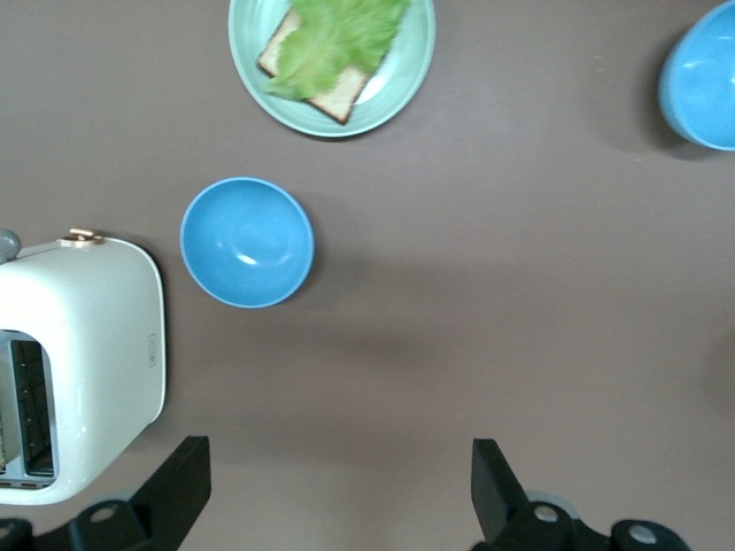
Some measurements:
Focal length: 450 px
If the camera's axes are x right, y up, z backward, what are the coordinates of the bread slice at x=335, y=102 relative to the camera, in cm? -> [-3.6, 18.0, -45.0]
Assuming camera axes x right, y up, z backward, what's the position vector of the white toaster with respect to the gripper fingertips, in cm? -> [-23.5, 1.3, -21.3]
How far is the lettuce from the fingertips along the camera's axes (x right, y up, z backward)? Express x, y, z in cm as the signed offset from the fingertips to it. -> [-1.9, 30.0, -26.2]
